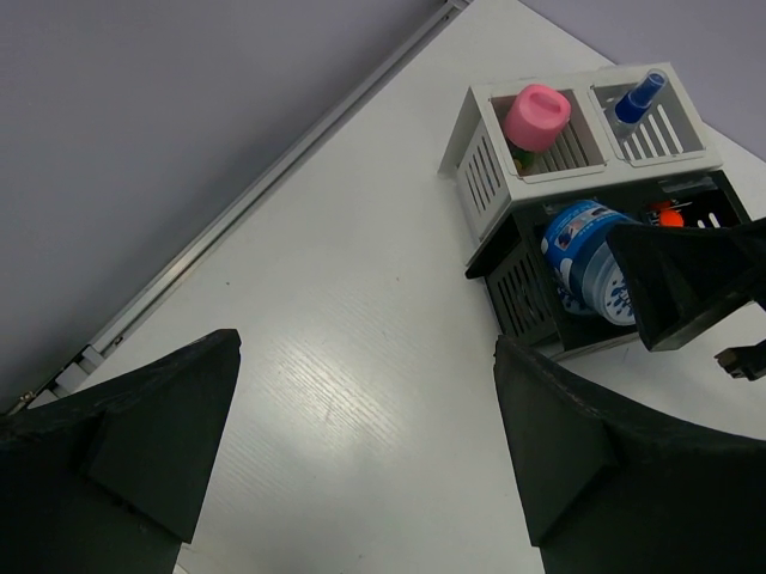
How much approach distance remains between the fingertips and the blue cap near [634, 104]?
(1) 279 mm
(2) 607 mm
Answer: (1)
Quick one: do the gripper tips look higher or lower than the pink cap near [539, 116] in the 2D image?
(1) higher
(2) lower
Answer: (2)
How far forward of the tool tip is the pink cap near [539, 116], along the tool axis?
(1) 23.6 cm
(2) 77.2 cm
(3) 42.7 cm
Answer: (1)
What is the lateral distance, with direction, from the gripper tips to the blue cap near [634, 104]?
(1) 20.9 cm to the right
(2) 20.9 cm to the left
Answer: (1)
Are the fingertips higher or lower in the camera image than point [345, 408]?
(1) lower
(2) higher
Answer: (2)
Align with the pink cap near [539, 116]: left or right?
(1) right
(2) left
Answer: (1)
